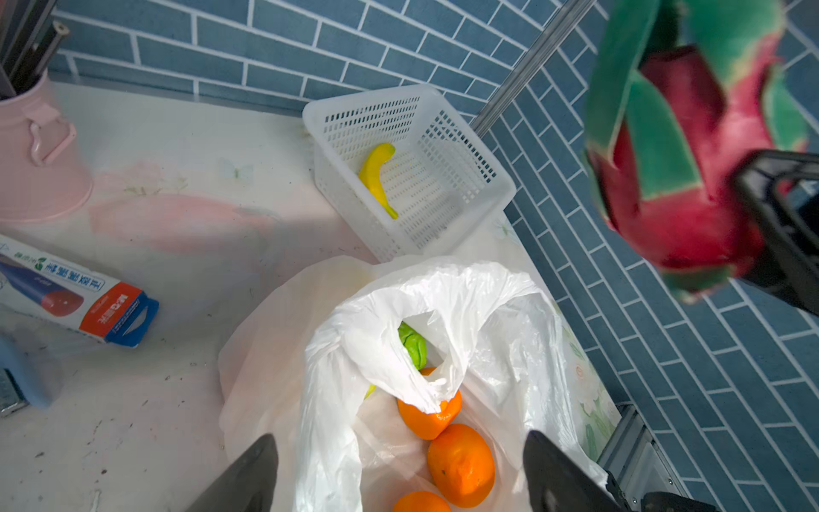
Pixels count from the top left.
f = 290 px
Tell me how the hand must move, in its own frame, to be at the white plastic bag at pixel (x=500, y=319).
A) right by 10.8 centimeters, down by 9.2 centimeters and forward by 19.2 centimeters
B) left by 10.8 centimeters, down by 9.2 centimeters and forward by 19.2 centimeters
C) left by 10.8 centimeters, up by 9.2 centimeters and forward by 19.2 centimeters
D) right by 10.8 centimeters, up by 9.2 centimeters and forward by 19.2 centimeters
A) right by 10.8 centimeters, down by 9.2 centimeters and forward by 19.2 centimeters
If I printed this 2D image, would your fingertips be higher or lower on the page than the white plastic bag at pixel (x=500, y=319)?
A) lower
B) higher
A) lower
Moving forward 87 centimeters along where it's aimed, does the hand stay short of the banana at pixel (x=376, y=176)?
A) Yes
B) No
B) No
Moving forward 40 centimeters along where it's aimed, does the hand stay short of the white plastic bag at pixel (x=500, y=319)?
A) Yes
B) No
B) No
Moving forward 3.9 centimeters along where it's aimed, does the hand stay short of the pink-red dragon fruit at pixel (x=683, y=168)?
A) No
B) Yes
B) Yes
